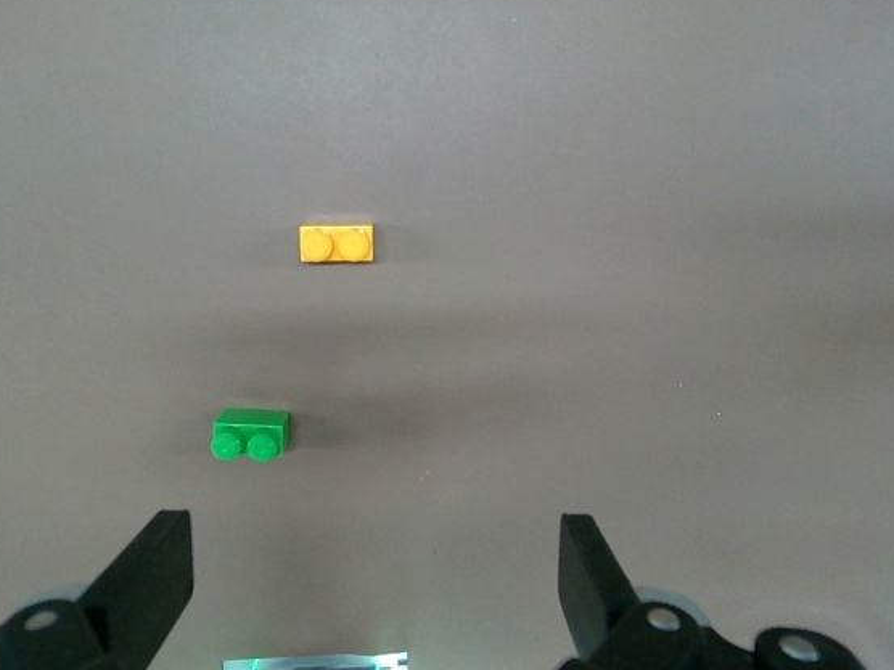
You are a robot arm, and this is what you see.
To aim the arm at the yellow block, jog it 72 mm to the left and 71 mm up.
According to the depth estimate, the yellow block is 529 mm from the camera.
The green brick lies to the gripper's left.
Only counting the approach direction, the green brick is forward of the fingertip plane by 395 mm.
